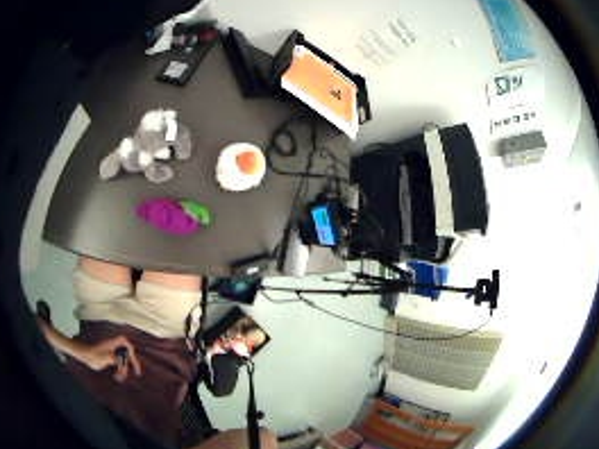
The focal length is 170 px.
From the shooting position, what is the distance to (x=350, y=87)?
1.702ft

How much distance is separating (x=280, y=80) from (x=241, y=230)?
41.0cm

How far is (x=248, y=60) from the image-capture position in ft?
1.115

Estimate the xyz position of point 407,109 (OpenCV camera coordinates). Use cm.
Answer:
(55.3, -55.8, 64.9)

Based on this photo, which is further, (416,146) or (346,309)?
(346,309)

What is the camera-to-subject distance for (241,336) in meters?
0.915

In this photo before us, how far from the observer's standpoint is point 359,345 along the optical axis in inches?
73.40

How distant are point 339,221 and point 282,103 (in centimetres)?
41.9

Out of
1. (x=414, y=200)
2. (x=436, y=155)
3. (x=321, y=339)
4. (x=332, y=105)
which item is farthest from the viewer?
(x=321, y=339)

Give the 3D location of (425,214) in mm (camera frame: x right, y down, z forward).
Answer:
(672, -36, 788)

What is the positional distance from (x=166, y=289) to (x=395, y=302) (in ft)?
7.935

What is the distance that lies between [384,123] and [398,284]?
83.6 cm

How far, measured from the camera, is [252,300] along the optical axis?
1.043m

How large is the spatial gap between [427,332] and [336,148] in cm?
251.7

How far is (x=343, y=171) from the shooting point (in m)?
0.626

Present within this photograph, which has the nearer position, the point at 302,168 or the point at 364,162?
the point at 302,168

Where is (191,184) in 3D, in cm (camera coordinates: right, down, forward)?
(-24.2, -8.3, 33.5)

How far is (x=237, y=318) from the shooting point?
966mm

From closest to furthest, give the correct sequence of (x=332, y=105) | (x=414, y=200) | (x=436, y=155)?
(x=332, y=105)
(x=436, y=155)
(x=414, y=200)

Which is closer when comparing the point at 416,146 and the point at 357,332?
the point at 416,146

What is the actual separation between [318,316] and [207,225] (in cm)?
146.8

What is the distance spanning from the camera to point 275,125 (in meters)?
0.458

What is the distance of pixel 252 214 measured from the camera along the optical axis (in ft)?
1.381
